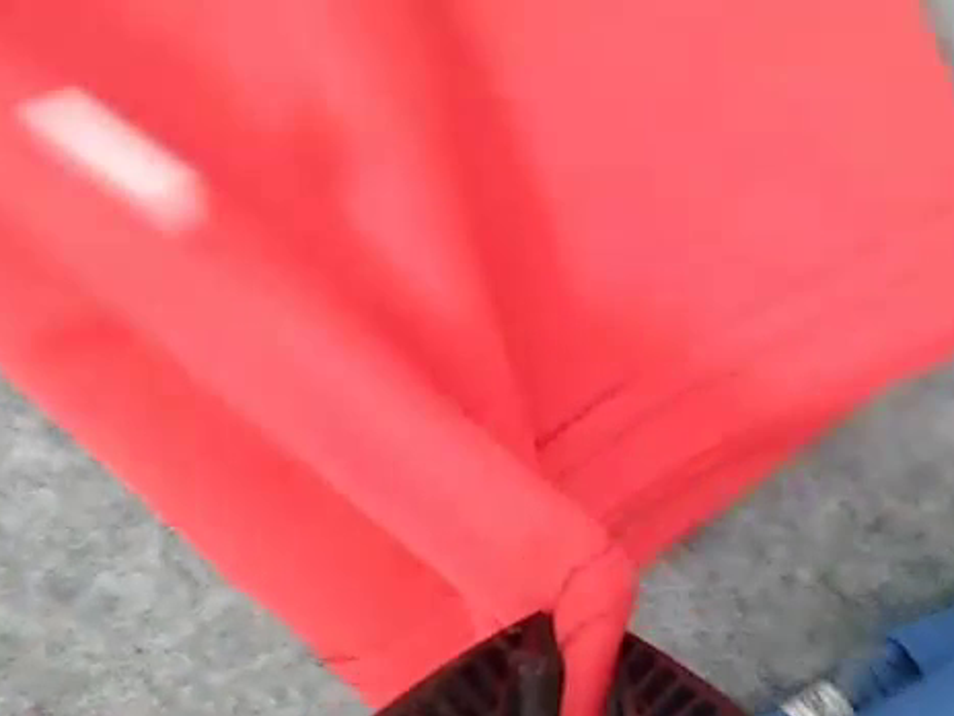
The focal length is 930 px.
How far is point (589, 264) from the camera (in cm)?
15.1
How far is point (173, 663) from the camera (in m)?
0.18
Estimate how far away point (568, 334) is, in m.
0.15
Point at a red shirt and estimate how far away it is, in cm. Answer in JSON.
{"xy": [482, 309], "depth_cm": 14.9}
